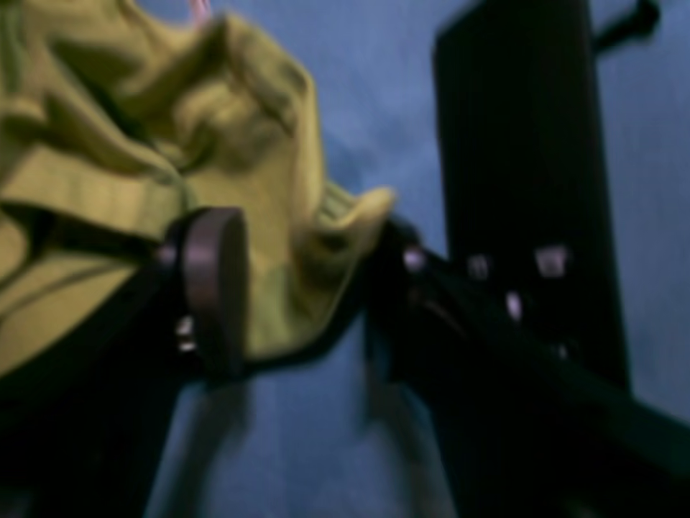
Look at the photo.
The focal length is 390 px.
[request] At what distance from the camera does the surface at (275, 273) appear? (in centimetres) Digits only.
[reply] 12.0
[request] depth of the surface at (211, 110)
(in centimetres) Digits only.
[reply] 12.0
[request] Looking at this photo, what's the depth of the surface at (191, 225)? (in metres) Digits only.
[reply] 0.087
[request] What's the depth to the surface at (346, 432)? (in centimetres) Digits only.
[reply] 12.3
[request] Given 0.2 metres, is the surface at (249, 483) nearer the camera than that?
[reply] yep
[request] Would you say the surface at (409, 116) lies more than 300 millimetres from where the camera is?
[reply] nope
